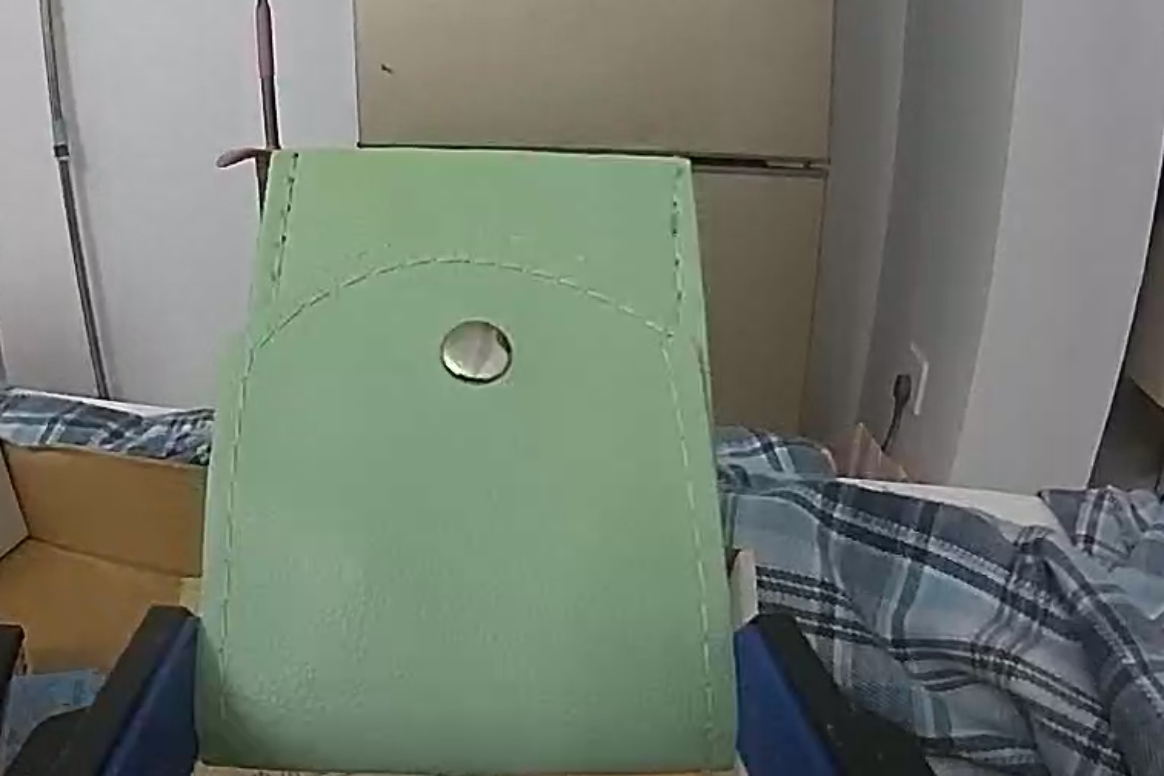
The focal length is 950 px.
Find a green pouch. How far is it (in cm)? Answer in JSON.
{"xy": [460, 563], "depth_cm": 12.0}
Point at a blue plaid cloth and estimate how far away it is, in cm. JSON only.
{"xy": [1109, 673], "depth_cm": 18.1}
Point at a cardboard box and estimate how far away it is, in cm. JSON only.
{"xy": [59, 543], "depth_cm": 29.6}
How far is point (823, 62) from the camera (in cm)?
91.6
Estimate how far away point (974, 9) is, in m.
1.061
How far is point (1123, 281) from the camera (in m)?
1.019
